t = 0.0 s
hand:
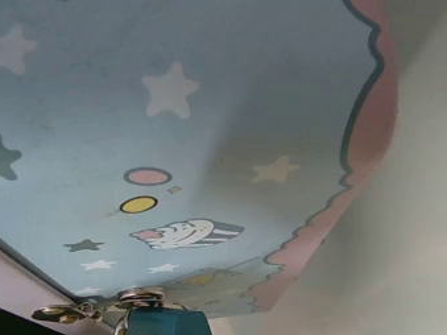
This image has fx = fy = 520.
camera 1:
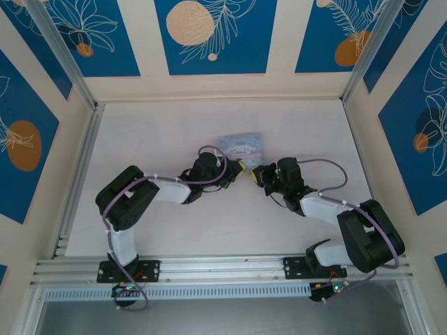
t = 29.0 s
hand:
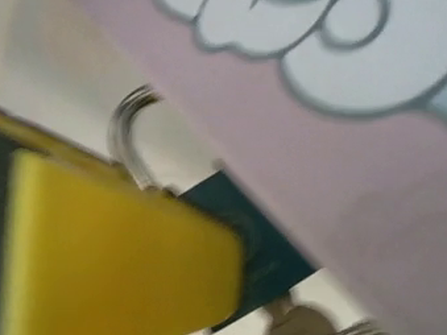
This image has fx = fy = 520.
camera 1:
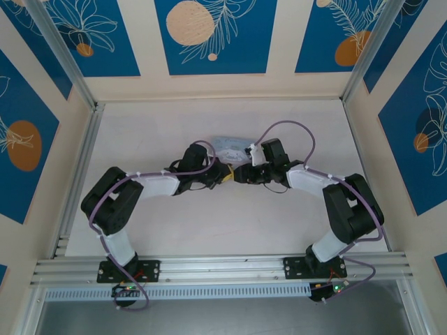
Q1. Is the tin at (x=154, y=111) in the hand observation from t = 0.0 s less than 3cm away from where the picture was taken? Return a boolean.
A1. false

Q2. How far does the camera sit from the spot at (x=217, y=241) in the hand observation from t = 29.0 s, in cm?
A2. I'd say 8.5cm.

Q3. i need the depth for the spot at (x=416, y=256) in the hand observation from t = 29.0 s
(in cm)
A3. The depth is 5.1cm.

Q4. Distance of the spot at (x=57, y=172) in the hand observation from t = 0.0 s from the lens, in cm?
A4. 7.1cm from the camera.

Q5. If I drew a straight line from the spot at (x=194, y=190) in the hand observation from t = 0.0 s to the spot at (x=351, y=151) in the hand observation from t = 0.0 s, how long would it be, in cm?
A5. 2.5cm

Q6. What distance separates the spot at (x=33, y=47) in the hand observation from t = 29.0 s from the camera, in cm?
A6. Somewhere near 34.8cm.

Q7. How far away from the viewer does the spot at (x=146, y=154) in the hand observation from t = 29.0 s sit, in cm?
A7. The depth is 24.6cm.

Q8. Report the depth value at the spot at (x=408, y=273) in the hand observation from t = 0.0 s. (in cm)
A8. The camera is 17.9cm from the spot at (x=408, y=273) in the hand observation from t = 0.0 s.

